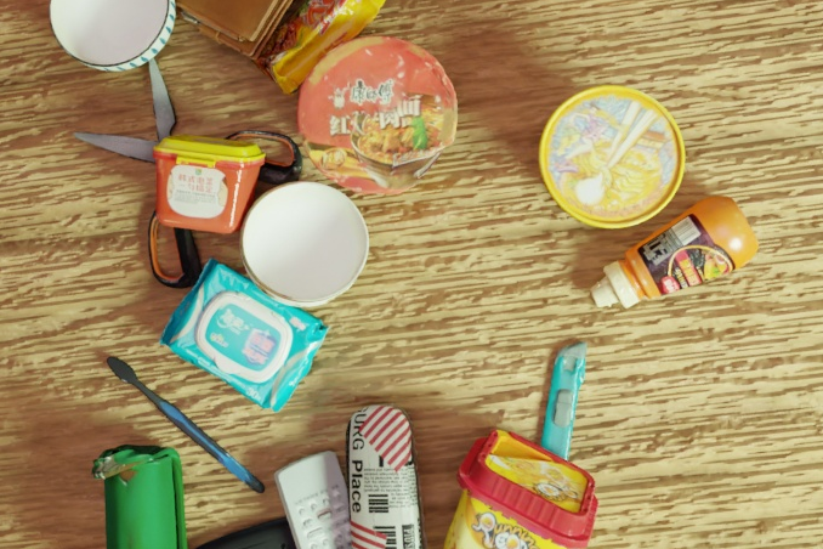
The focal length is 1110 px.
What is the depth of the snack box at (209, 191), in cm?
100.0
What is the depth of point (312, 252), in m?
0.971
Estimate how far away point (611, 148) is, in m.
0.910
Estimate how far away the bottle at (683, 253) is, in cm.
97.7
